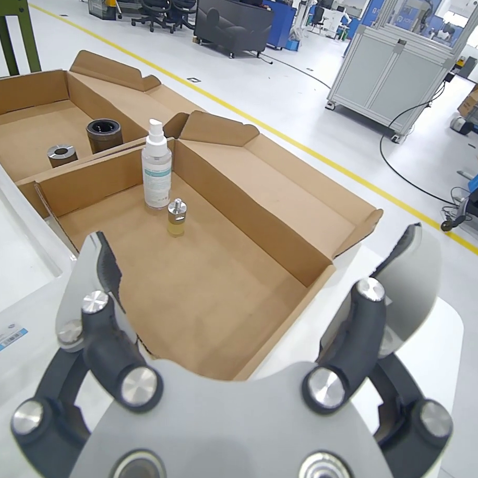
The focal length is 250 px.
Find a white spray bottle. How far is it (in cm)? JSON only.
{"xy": [157, 164], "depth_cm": 33.2}
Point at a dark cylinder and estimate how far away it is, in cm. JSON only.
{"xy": [101, 135], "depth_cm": 38.0}
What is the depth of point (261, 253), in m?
0.380
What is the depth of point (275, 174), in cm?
51.9
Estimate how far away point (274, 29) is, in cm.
404.6
